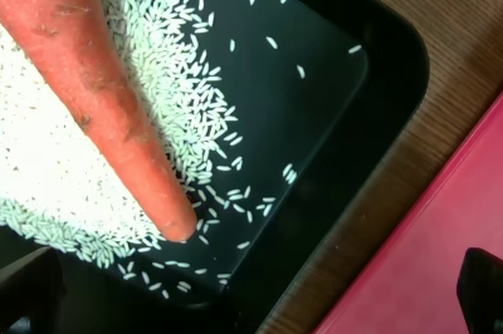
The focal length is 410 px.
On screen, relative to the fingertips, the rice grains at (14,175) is higher.
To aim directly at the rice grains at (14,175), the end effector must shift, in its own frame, down.
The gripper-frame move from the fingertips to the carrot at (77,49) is 6.9cm to the left, 3.1cm up and 7.6cm forward.
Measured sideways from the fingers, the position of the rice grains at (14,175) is 11.6cm to the left.
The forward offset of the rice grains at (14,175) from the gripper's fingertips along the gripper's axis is 8.9cm.
